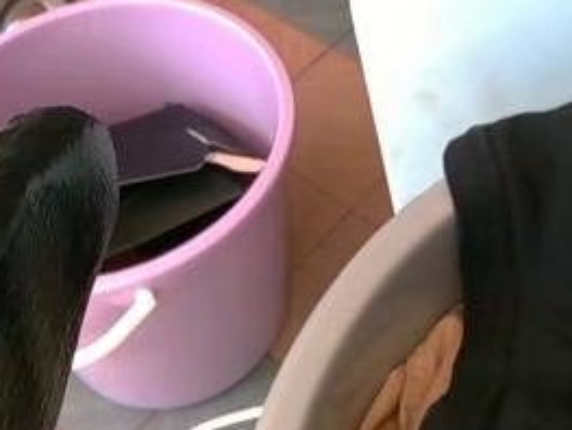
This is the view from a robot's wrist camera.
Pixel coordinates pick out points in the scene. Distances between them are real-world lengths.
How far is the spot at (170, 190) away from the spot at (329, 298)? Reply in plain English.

Approximately 51.5 centimeters.

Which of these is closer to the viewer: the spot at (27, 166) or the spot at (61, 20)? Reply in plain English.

It looks like the spot at (27, 166) is nearer.

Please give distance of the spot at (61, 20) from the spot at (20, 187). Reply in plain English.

Estimated: 76.5 centimeters.

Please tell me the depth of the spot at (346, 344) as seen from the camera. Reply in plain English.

Roughly 26.4 centimeters.

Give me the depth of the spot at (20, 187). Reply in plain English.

It's about 7.6 centimeters away.

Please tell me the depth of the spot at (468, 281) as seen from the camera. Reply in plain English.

The depth is 29.1 centimeters.

